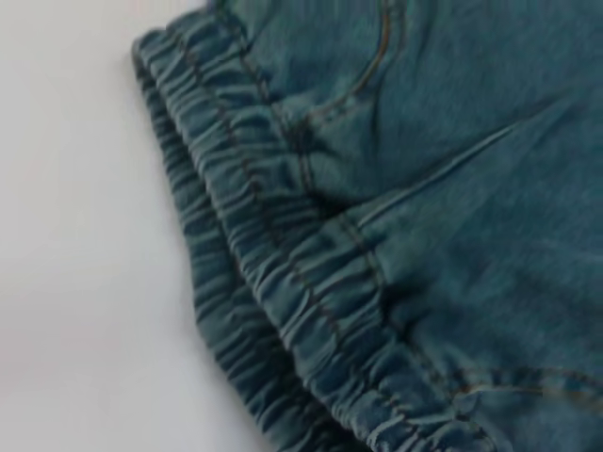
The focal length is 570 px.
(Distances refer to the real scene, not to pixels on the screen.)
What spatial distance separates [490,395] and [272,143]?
12.9 centimetres

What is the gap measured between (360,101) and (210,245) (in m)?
0.090

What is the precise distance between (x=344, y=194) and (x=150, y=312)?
3.64 inches

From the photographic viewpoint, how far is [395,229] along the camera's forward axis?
228 mm

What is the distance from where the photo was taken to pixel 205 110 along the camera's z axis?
24.0 centimetres

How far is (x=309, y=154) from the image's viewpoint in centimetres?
23.9

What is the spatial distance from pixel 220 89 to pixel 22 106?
0.089m

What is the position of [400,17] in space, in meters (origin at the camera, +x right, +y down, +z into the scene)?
(0.048, -0.096, 0.261)

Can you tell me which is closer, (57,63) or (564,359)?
(564,359)

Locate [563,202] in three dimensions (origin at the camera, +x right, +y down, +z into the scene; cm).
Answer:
(11.1, -1.1, 23.9)

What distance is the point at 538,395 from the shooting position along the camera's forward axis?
212mm

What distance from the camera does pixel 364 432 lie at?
0.207m

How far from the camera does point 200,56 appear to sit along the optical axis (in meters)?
0.247

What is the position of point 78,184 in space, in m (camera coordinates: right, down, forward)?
(-0.092, -0.019, 0.246)

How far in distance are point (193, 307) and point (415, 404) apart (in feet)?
0.307

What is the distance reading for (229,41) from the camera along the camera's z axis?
0.820ft

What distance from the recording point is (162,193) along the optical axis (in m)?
0.245

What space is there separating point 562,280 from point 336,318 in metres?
0.090

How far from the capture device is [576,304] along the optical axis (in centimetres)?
22.1
